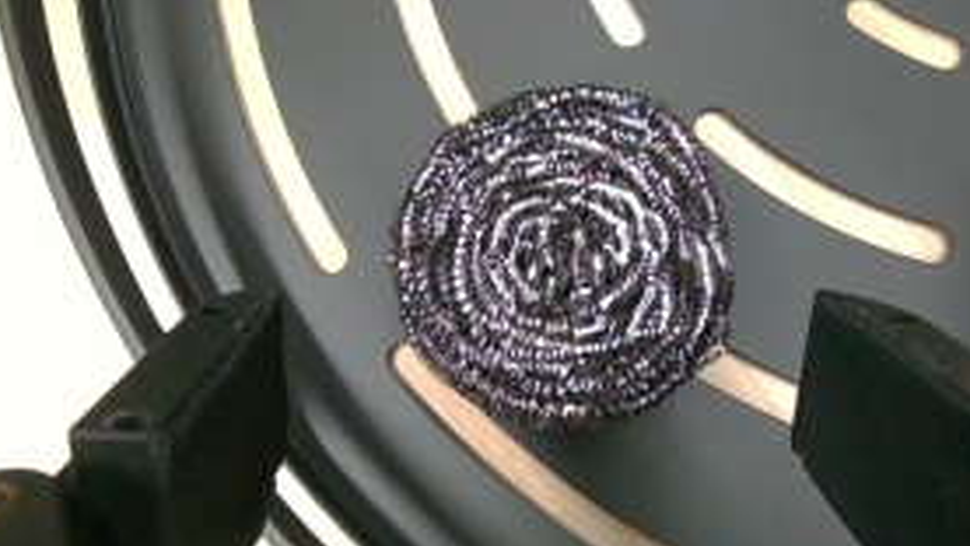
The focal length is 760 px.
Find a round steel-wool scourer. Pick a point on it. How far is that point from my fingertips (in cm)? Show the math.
Where the fingertips would meet: at (528, 320), depth ≈ 11.2 cm
Round steel-wool scourer: at (558, 232), depth ≈ 12.2 cm
Ahead = object depth − fingertip depth = 12.2 − 11.2 = 1.0 cm
Right of the fingertips ≈ 0.6 cm
Down from the fingertips ≈ -1.3 cm
Straight-line distance = √(ahead² + right² + down²) = √(1.0² + 0.6² + (-1.3)²) = 1.7 cm
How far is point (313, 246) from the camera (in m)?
0.167
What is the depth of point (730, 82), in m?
0.163
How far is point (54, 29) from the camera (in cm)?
18.0
